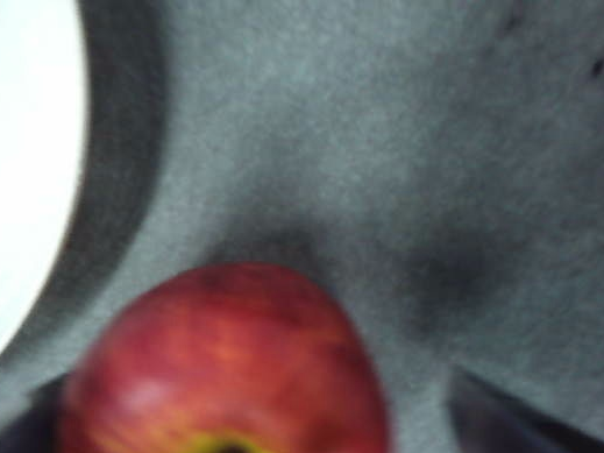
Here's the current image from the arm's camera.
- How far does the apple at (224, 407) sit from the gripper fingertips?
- 43 millimetres
